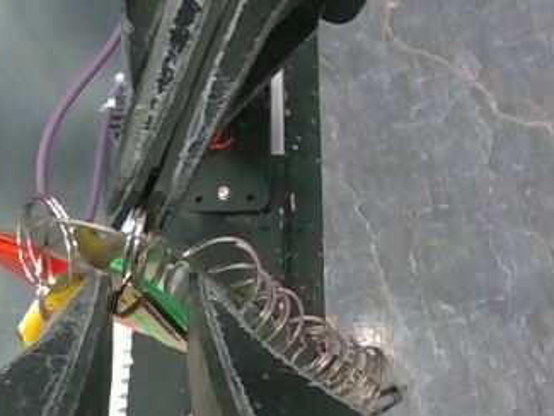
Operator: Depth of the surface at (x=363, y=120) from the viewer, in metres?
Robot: 0.608 m
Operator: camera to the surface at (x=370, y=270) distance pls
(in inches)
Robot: 22.0 in
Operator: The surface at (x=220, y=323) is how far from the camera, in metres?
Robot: 0.115 m
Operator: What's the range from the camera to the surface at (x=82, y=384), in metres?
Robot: 0.091 m
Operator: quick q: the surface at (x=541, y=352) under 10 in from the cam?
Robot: no
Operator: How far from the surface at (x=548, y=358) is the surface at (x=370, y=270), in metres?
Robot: 0.129 m
